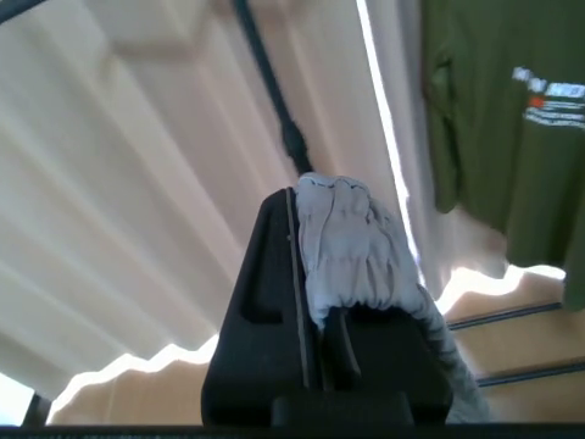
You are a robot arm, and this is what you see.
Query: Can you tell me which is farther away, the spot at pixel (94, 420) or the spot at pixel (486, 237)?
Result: That would be the spot at pixel (94, 420).
